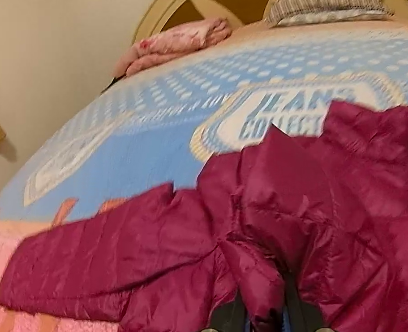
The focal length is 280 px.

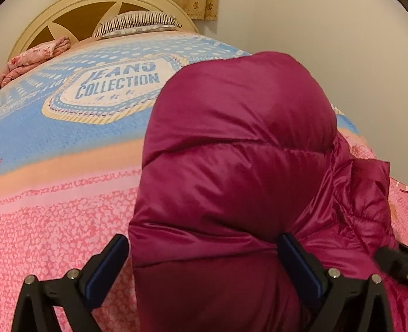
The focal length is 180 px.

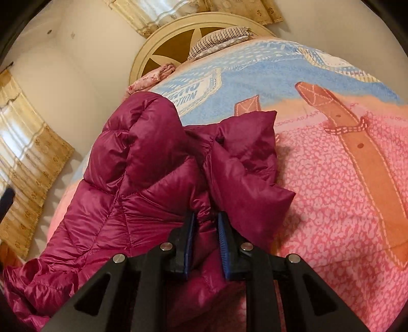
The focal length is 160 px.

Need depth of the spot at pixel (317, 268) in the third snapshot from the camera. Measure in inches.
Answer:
About 2.7 in.
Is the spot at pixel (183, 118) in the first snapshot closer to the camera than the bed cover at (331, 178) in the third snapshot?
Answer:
No.
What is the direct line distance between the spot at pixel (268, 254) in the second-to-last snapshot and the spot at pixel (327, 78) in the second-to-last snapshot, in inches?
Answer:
About 53.9 in.
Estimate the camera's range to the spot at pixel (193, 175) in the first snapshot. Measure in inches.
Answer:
About 13.0 in.
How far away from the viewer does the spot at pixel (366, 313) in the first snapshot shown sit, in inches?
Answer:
About 4.3 in.
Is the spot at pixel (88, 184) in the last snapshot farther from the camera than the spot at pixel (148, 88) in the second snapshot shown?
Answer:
No.
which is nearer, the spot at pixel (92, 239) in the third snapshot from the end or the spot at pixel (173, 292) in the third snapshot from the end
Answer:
The spot at pixel (173, 292) in the third snapshot from the end.
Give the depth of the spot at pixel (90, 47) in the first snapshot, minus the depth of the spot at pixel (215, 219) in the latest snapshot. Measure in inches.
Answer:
70.4 in.
